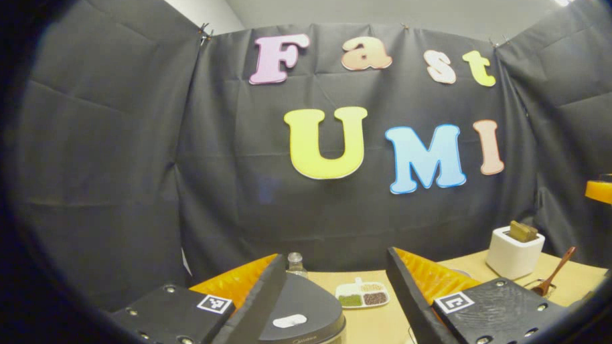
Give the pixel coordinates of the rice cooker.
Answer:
(298,330)

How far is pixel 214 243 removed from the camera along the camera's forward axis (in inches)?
32.90

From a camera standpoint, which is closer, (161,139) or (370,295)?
(370,295)

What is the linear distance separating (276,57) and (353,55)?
0.394 metres

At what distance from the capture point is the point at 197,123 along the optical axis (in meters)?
0.883

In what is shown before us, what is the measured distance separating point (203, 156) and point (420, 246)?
105.5 cm

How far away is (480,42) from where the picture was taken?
749mm

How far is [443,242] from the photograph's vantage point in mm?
781

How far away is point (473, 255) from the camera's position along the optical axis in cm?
67.5

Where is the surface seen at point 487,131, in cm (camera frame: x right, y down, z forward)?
(88.2, -19.9, 74.5)

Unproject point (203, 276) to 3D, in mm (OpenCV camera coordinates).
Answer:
(-503, 573, 811)

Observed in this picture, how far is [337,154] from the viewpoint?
0.866 m

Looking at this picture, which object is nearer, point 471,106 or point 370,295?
point 370,295

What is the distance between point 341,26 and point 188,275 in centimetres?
165.2

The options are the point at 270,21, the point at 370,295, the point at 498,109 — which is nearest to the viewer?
the point at 370,295

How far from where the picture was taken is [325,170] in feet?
2.803

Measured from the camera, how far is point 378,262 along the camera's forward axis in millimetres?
824

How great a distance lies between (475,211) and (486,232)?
6.55 inches
